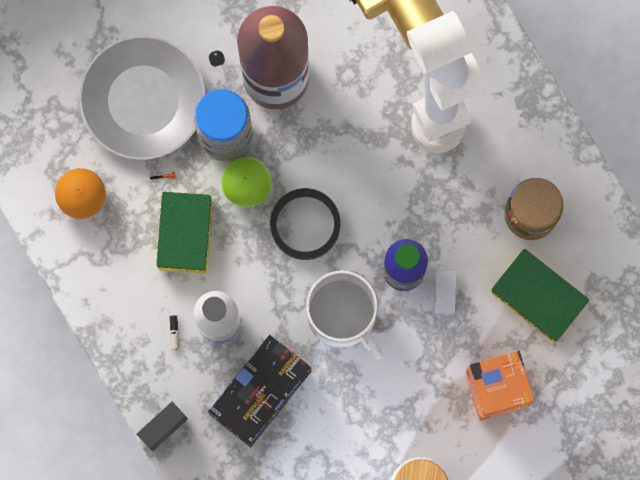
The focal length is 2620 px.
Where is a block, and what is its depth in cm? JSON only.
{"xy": [445, 292], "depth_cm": 341.3}
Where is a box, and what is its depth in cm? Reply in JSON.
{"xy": [162, 426], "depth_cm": 335.1}
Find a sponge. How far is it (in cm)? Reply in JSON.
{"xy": [184, 232], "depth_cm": 340.6}
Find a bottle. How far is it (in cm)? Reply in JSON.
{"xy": [217, 317], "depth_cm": 325.0}
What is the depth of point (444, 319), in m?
3.43
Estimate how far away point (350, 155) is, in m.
3.46
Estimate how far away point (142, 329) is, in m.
3.43
